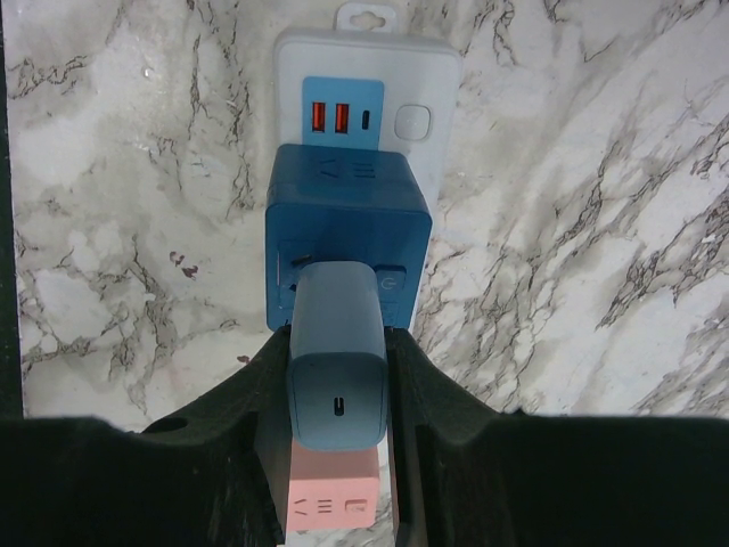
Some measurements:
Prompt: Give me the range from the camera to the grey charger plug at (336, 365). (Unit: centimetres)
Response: Around 11.8 centimetres

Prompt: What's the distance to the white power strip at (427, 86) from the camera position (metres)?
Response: Around 0.188 metres

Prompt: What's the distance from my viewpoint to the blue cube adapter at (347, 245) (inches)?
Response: Around 6.3 inches

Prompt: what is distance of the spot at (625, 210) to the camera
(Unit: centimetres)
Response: Around 27.0 centimetres

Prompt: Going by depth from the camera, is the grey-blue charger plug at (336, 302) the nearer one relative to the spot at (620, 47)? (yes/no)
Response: Yes

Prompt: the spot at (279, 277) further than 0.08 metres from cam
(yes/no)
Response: Yes

